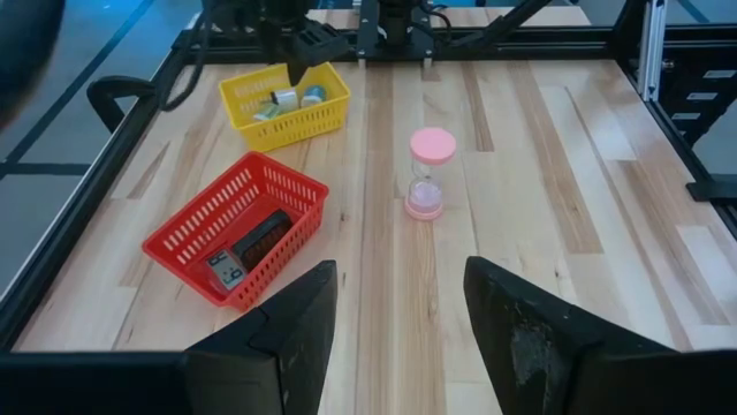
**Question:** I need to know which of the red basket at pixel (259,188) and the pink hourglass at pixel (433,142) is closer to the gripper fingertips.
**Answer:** The pink hourglass.

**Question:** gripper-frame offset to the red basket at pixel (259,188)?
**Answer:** 14.2 cm to the left, then 7.0 cm down, then 32.6 cm forward.

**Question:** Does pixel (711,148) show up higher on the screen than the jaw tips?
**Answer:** Yes.

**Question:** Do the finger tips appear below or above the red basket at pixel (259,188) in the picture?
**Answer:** Below.

